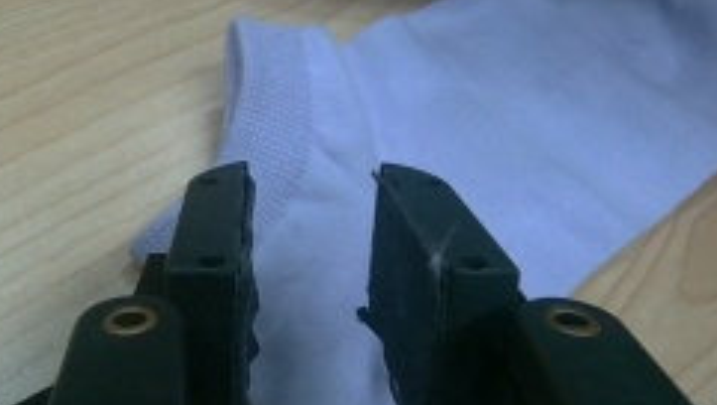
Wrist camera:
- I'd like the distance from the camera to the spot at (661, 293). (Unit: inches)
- 6.2in
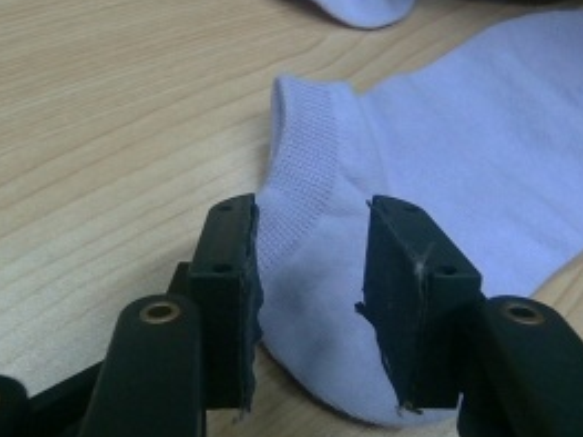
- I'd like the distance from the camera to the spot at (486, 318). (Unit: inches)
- 2.8in
